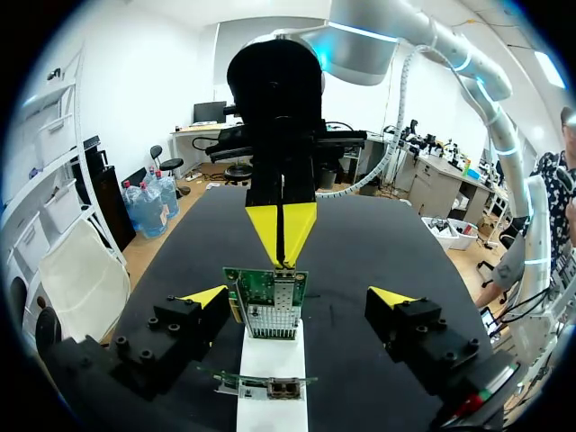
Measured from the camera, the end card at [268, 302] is 15.5 cm away.
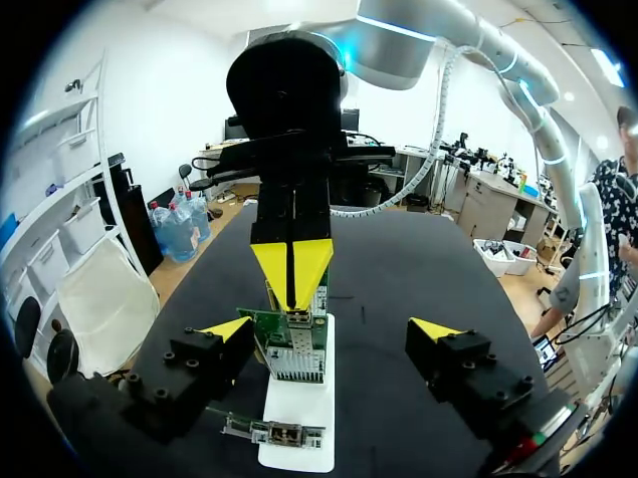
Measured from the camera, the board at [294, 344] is 15.3 cm away.
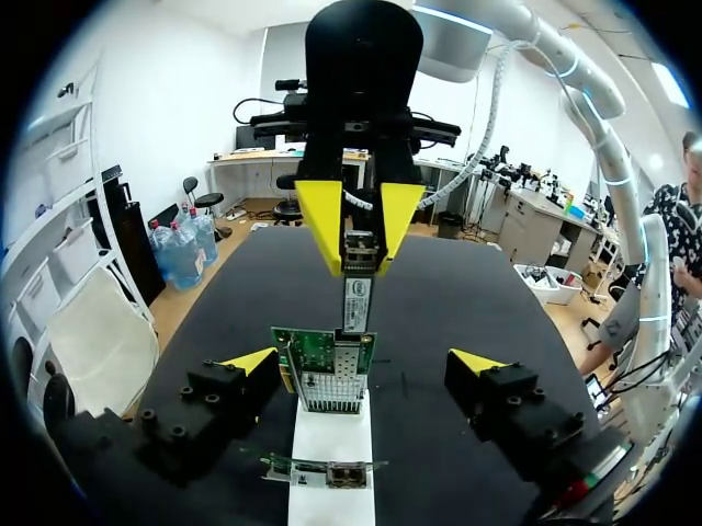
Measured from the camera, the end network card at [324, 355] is 14.5 cm away.
